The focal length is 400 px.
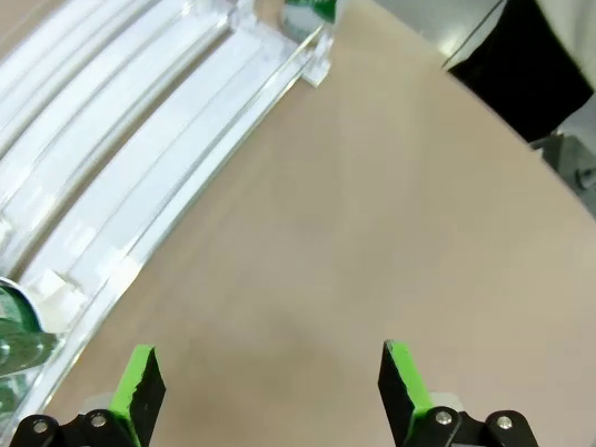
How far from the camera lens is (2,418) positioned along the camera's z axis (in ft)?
0.593

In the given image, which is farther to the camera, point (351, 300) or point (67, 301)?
point (351, 300)

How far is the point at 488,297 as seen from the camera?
0.316 meters

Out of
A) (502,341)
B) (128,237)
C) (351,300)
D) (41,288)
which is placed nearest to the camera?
(41,288)

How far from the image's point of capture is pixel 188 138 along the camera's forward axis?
282 mm

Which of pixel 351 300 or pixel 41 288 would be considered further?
pixel 351 300

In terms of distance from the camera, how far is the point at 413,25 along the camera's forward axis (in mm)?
1558

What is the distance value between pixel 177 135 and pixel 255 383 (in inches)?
7.26

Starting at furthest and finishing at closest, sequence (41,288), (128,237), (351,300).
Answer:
(351,300) > (128,237) > (41,288)

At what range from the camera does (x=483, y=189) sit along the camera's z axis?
0.337 meters

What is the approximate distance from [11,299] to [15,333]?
2.0 cm

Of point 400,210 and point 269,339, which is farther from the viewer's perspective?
point 400,210

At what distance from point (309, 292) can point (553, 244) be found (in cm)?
25.4

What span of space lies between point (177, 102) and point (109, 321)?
167 millimetres

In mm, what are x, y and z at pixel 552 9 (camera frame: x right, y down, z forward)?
(394, -327, 473)

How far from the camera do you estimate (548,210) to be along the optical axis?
35.3cm

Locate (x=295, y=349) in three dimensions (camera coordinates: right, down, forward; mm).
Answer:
(-2, 88, 273)

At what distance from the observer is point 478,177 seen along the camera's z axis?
1.112 ft

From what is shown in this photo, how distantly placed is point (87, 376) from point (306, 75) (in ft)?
0.929

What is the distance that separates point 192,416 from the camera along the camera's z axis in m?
0.247

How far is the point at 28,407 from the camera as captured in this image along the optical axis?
215 millimetres

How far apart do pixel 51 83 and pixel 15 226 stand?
0.118m

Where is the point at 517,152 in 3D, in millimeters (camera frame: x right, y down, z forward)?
(218, -70, 358)
